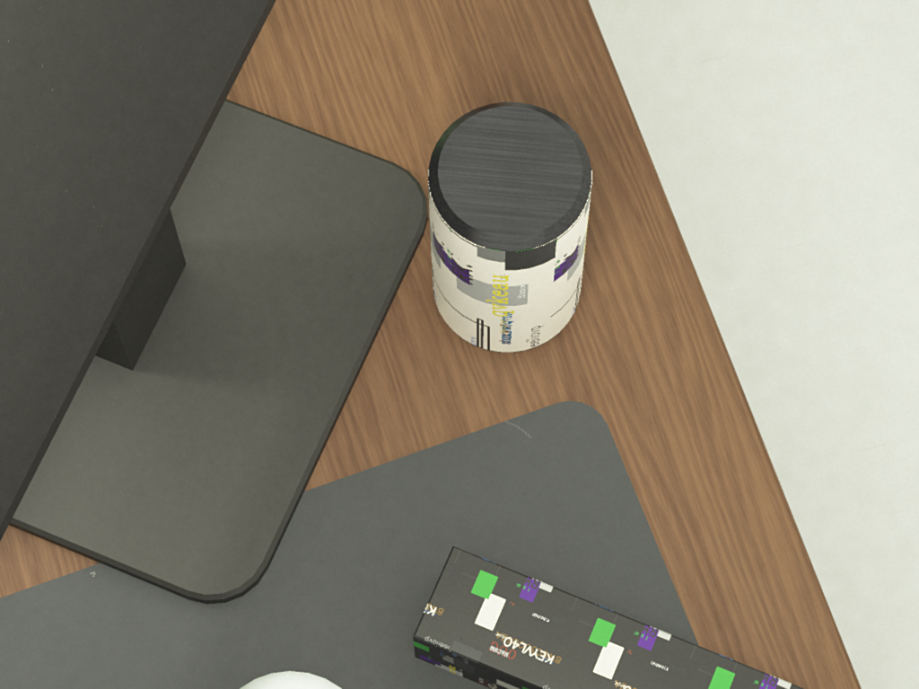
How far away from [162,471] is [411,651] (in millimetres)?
133

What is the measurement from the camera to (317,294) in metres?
1.056

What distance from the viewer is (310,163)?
107.9 centimetres

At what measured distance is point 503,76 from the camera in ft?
3.632

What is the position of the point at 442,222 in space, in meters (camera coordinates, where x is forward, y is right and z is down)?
(0.955, -0.007, -0.049)

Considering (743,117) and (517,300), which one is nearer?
(517,300)

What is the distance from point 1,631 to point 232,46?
268 mm

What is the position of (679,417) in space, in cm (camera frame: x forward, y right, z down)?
(104.6, 9.7, 3.2)

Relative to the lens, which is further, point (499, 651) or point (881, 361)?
point (881, 361)

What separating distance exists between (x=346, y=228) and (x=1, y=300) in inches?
10.75

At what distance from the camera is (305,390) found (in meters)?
1.039

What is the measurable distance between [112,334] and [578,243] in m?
0.201

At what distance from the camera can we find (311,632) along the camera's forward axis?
101.1cm

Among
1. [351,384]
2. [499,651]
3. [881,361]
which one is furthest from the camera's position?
[881,361]

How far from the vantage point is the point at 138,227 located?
36.93 inches

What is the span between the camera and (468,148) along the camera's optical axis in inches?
37.74

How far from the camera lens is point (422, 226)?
106.9 centimetres

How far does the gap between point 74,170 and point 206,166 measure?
24.0 centimetres

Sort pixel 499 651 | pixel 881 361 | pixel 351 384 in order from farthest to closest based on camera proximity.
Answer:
1. pixel 881 361
2. pixel 351 384
3. pixel 499 651

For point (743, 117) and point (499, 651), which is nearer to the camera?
point (499, 651)

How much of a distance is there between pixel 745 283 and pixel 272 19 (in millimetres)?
773

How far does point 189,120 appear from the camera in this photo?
0.950 m

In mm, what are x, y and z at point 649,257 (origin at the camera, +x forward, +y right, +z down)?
(1074, 86, -39)
